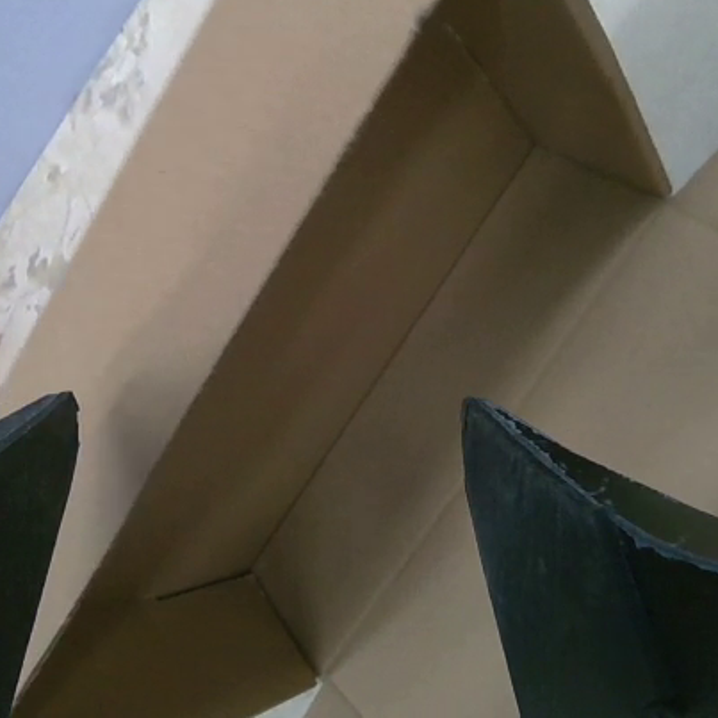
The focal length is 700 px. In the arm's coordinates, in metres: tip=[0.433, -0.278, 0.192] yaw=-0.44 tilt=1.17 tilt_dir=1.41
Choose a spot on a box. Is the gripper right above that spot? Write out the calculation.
Box: at (387, 209)
Going straight down, the gripper lands at: (506, 437)
Error right in the image ≈ -0.010 m
Error up in the image ≈ 0.075 m
Image right, in the arm's axes = (cos(yaw), sin(yaw)) = (cos(-0.44), sin(-0.44)) = (0.905, -0.426)
Image up, in the arm's axes = (-sin(yaw), cos(yaw)) = (0.426, 0.905)
Move = error right × image right + error up × image up = -0.010 × (0.905, -0.426) + 0.075 × (0.426, 0.905) = (0.023, 0.072) m
Goal = tip + move = (0.433, -0.278) + (0.023, 0.072) = (0.456, -0.206) m
Length of the move = √(0.023² + 0.072²) = 0.076 m
Lined up (within 0.02 m)? 0.076 ≥ 0.02, so no
